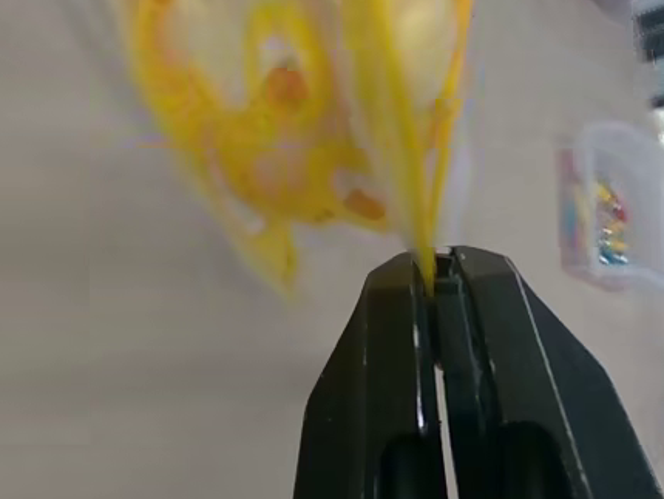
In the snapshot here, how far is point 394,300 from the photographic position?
0.254 ft

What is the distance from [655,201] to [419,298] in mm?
424

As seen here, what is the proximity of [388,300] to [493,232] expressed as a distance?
240 millimetres

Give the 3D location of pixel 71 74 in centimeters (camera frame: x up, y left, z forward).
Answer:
(4.8, 7.1, 17.0)

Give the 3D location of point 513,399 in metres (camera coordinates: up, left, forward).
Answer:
(-0.016, -0.019, 0.063)

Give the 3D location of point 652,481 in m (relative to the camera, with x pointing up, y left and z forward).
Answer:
(-0.023, -0.032, 0.059)

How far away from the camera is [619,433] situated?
0.200 feet

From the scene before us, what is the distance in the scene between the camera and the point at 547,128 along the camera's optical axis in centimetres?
36.2

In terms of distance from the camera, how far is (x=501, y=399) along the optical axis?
63mm

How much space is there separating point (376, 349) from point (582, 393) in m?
0.023

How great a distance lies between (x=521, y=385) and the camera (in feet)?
0.210

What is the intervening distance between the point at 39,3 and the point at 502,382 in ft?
0.538

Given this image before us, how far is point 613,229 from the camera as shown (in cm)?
38.4

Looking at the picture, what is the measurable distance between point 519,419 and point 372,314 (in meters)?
0.022

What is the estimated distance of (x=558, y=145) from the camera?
366mm

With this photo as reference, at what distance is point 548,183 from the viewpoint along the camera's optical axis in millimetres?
349

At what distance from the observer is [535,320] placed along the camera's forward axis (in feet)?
0.232

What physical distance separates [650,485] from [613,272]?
0.353 m
